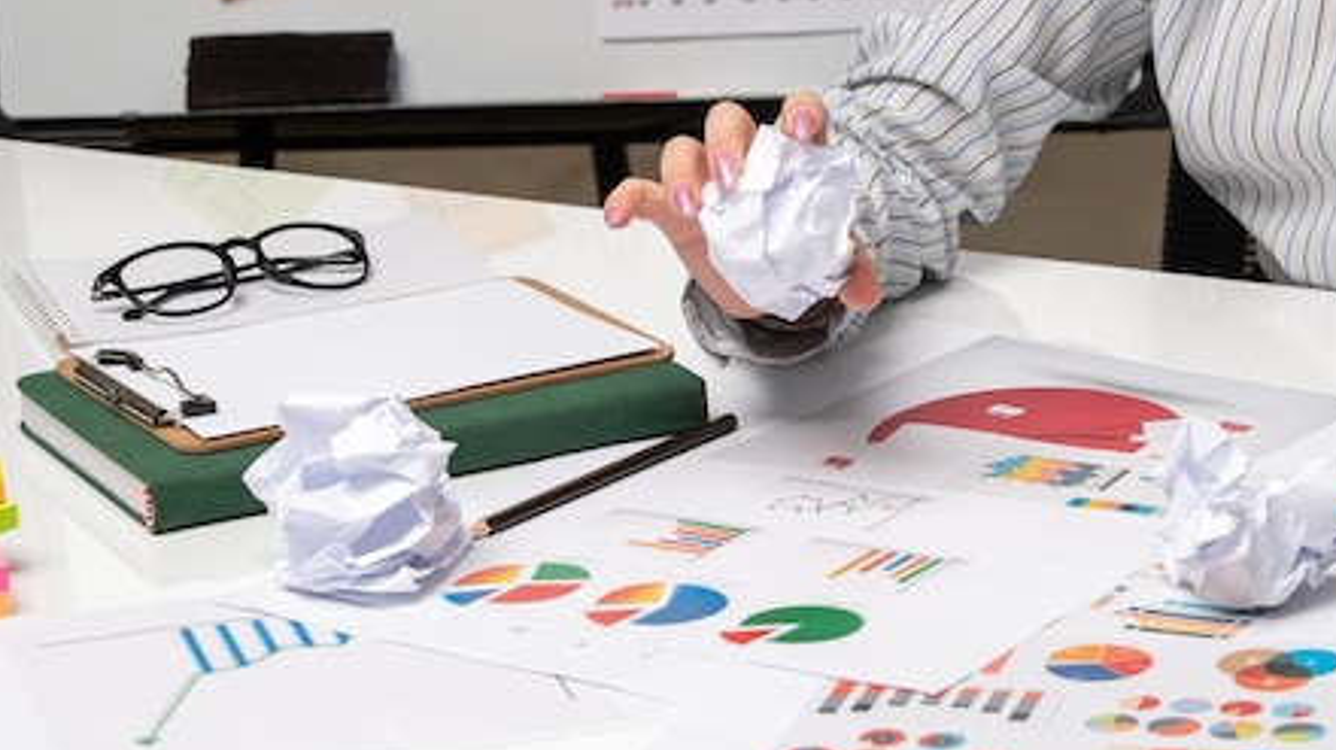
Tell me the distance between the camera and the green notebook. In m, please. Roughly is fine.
Around 1.4 m
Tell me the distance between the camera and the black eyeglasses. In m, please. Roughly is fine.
Around 1.6 m
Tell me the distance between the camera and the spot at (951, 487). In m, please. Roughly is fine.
Around 1.4 m
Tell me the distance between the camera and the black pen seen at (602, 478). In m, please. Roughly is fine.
Around 1.4 m
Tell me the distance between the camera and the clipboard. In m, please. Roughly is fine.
Around 1.4 m
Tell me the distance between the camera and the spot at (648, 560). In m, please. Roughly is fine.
Around 1.3 m
